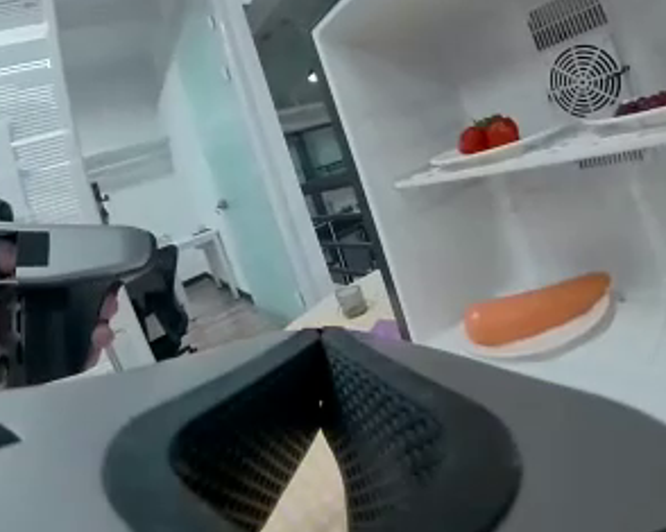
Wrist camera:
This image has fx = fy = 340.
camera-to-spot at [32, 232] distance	0.15 m
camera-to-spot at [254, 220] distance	1.97 m
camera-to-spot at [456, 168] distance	0.27 m
